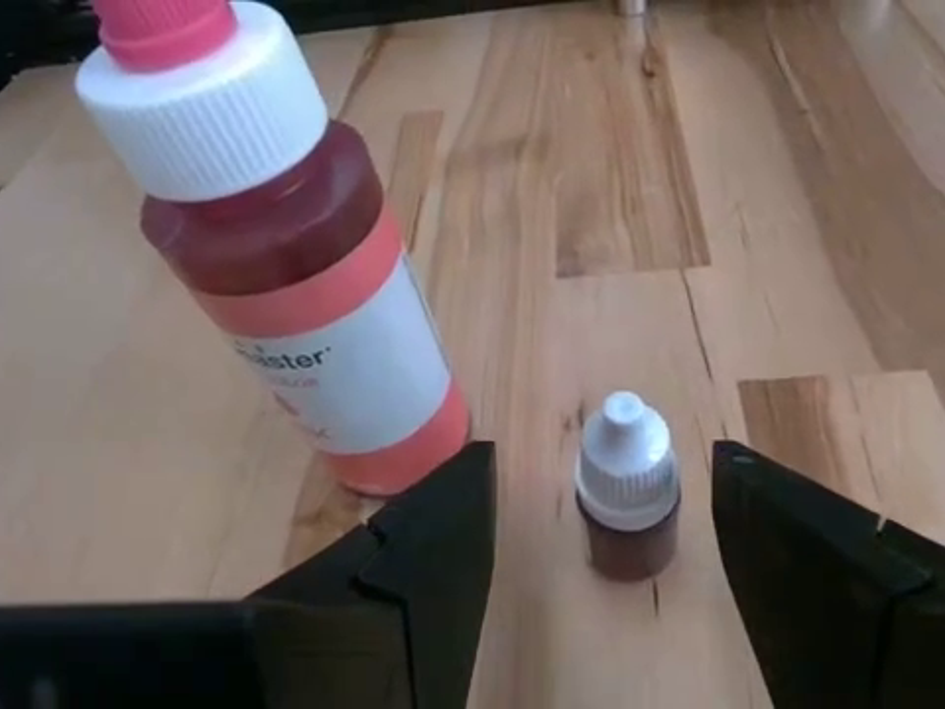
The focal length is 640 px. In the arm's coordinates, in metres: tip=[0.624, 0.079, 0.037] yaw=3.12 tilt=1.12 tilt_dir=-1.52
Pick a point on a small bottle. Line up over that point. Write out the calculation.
Small bottle: at (629, 473)
Going straight down, the gripper lands at: (611, 465)
Error right in the image ≈ 0.003 m
Error up in the image ≈ -0.008 m
Image right, in the arm's axes = (cos(yaw), sin(yaw)) = (cos(3.12), sin(3.12)) = (-1.000, 0.022)
Image up, in the arm's axes = (-sin(yaw), cos(yaw)) = (-0.022, -1.000)
Move = error right × image right + error up × image up = 0.003 × (-1.000, 0.022) + (-0.008) × (-0.022, -1.000) = (-0.003, 0.008) m
Target = tip + move = (0.624, 0.079) + (-0.003, 0.008) = (0.621, 0.087) m
Distance to move = √((-0.003)² + 0.008²) = 0.009 m
Lined up already (within 0.02 m)? 0.009 < 0.02, so yes
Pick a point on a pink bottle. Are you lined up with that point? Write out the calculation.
Pink bottle: at (270, 227)
Going straight down, the gripper lands at: (611, 465)
Error right in the image ≈ -0.041 m
Error up in the image ≈ 0.010 m
Image right, in the arm's axes = (cos(yaw), sin(yaw)) = (cos(3.12), sin(3.12)) = (-1.000, 0.022)
Image up, in the arm's axes = (-sin(yaw), cos(yaw)) = (-0.022, -1.000)
Move = error right × image right + error up × image up = -0.041 × (-1.000, 0.022) + 0.010 × (-0.022, -1.000) = (0.041, -0.011) m
Target = tip + move = (0.624, 0.079) + (0.041, -0.011) = (0.665, 0.068) m
Distance to move = √(0.041² + (-0.011)²) = 0.042 m
Lined up (within 0.02 m)? 0.042 ≥ 0.02, so no
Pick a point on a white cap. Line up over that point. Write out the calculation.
White cap: at (209, 125)
Going straight down, the gripper lands at: (611, 465)
Error right in the image ≈ -0.042 m
Error up in the image ≈ 0.011 m
Image right, in the arm's axes = (cos(yaw), sin(yaw)) = (cos(3.12), sin(3.12)) = (-1.000, 0.022)
Image up, in the arm's axes = (-sin(yaw), cos(yaw)) = (-0.022, -1.000)
Move = error right × image right + error up × image up = -0.042 × (-1.000, 0.022) + 0.011 × (-0.022, -1.000) = (0.042, -0.012) m
Target = tip + move = (0.624, 0.079) + (0.042, -0.012) = (0.666, 0.067) m
Distance to move = √(0.042² + (-0.012)²) = 0.044 m
Lined up already (within 0.02 m)? 0.044 ≥ 0.02, so no
